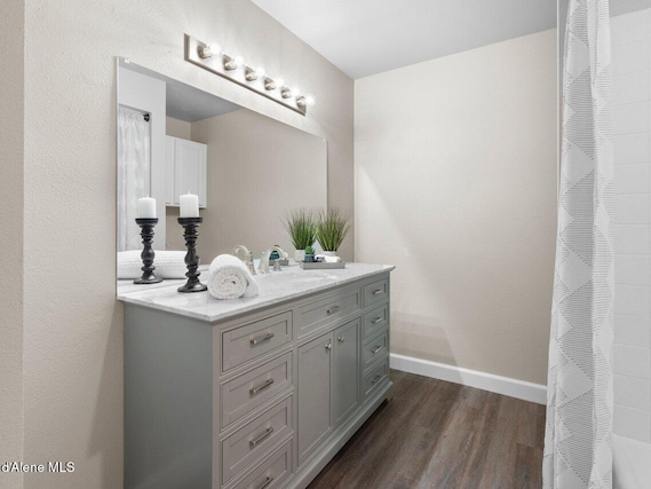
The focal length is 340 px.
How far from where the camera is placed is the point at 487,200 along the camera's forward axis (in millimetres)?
2498

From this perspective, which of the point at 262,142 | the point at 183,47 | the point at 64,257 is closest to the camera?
the point at 64,257

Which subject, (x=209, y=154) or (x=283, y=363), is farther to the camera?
(x=209, y=154)

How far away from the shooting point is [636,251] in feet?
5.28

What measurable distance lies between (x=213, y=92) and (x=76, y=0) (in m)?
0.63

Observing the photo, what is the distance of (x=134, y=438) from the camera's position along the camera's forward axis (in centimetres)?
137

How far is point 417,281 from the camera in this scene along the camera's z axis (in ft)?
9.15

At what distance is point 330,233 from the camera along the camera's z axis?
97.3 inches

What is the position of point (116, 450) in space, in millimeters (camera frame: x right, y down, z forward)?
(-852, 838, 1393)

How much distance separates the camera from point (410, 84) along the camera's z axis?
2781 millimetres

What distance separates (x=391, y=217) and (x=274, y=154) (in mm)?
1171

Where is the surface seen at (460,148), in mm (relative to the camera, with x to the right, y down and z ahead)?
(1015, -723, 2578)

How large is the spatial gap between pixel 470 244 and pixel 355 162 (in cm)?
122

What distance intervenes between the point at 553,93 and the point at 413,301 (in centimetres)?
175

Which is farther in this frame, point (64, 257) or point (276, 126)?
point (276, 126)

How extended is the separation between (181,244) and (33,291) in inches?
22.7

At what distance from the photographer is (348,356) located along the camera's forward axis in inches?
74.0

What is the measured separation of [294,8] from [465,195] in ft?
5.60

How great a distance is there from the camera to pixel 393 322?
115 inches

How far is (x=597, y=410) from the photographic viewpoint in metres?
0.77

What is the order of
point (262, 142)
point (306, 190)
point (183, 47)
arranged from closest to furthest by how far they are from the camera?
point (183, 47) < point (262, 142) < point (306, 190)

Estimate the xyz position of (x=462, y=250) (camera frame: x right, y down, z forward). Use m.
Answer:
(1.04, 0.04, 2.60)

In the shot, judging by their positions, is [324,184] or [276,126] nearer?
[276,126]
